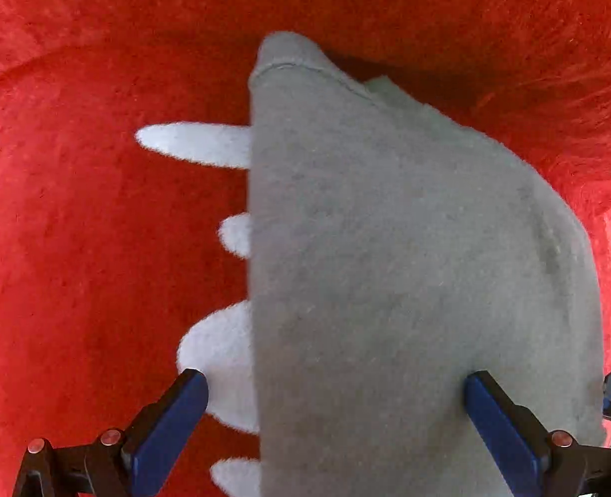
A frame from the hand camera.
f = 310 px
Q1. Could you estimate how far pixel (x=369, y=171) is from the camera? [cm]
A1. 12.2 cm.

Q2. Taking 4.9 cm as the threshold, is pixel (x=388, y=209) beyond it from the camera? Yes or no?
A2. Yes.

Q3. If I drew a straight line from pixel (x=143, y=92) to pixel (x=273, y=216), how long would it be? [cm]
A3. 11.1 cm.

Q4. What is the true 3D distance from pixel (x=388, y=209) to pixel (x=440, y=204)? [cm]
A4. 2.7 cm.

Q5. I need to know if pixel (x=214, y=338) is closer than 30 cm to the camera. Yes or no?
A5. Yes.

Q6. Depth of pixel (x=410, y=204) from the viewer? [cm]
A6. 12.3 cm.

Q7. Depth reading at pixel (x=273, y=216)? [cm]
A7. 11.4 cm.

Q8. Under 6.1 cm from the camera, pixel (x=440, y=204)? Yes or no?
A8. No.

